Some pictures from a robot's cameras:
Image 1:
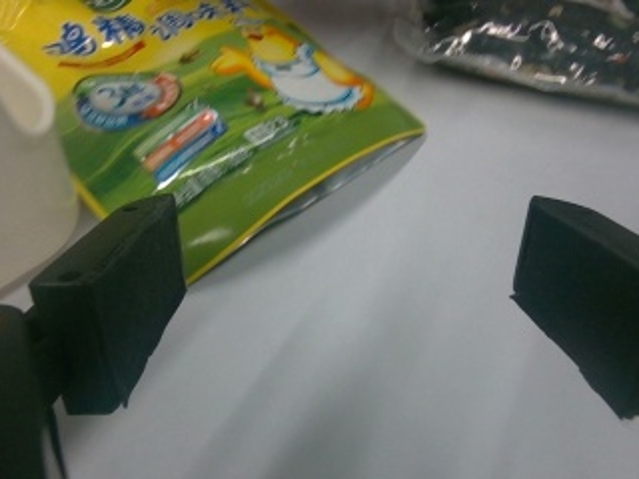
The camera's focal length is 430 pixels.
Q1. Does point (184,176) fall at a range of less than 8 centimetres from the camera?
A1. No.

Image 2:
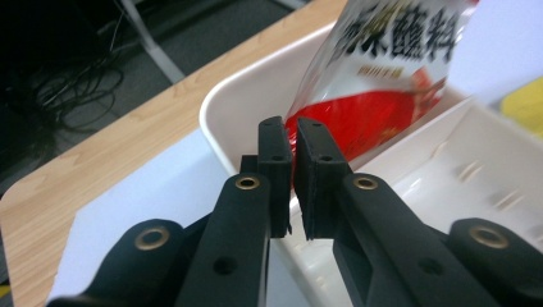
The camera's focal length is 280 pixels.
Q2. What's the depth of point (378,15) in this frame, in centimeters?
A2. 12.2 centimetres.

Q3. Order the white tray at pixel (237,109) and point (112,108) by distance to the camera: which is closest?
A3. The white tray at pixel (237,109).

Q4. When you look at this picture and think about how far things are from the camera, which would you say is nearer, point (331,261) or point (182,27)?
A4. Point (331,261).

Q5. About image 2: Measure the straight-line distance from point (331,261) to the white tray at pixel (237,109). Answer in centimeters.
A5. 10.4 centimetres.

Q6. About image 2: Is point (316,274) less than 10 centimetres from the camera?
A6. No.

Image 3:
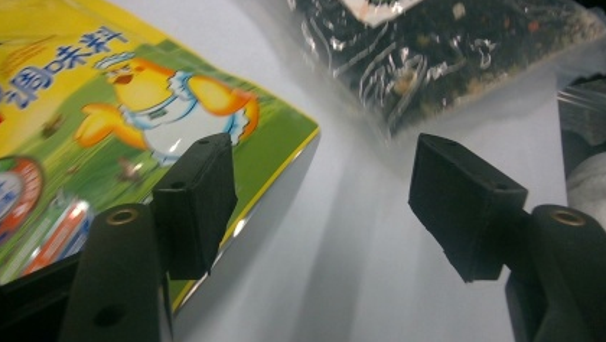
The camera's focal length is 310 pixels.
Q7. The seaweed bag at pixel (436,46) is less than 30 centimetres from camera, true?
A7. Yes.

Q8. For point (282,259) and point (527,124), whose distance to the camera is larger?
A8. Point (527,124).

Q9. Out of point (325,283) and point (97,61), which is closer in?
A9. Point (325,283).

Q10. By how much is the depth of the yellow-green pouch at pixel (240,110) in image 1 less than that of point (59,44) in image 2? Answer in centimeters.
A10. 110.3 centimetres.

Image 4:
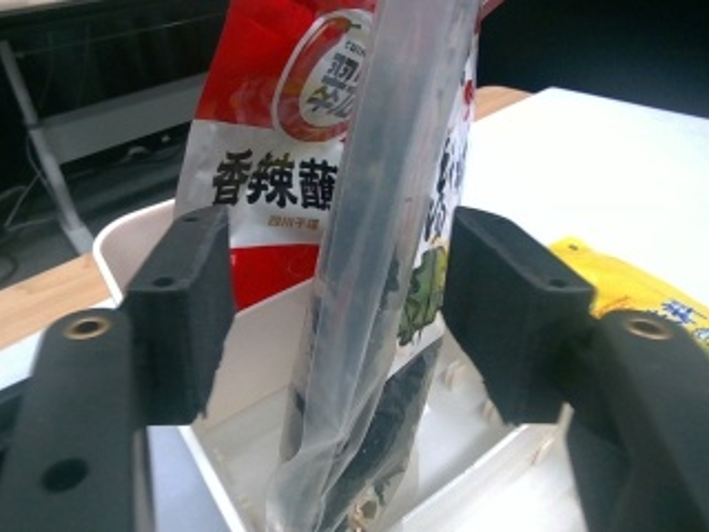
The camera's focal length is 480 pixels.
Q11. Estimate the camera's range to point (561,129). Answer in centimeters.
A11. 54.5 centimetres.

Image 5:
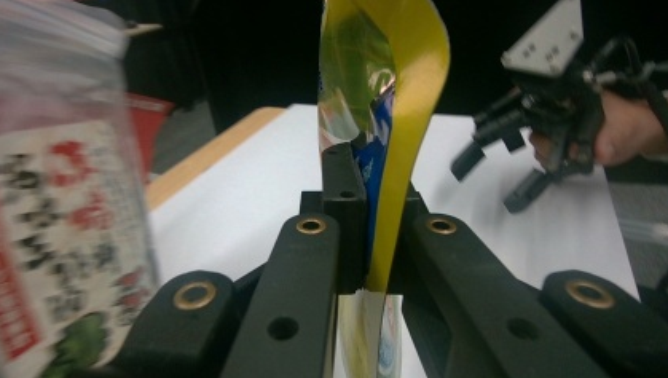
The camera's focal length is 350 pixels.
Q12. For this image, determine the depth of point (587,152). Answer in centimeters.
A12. 28.6 centimetres.

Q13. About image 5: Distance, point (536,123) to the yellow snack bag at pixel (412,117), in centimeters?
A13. 31.3 centimetres.

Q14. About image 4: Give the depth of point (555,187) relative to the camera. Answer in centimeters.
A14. 43.6 centimetres.

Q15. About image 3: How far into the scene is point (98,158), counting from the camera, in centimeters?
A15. 11.4 centimetres.

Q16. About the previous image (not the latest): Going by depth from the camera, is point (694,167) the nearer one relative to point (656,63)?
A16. Yes.

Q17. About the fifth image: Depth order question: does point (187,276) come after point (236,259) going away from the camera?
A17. No.

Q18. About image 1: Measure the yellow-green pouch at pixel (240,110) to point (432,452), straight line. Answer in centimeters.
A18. 13.3 centimetres.

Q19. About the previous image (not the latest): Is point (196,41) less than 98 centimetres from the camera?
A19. No.

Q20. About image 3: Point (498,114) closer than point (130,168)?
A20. No.

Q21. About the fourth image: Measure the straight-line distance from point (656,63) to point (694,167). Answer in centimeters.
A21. 35.6 centimetres.

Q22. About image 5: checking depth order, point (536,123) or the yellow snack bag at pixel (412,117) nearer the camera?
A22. The yellow snack bag at pixel (412,117).

